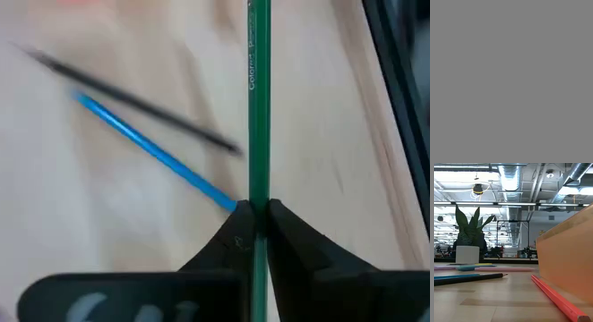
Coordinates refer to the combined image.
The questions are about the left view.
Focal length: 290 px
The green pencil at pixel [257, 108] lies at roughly 9.6 cm from the camera.
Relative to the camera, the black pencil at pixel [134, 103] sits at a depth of 21.7 cm.
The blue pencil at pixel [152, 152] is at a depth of 21.2 cm.
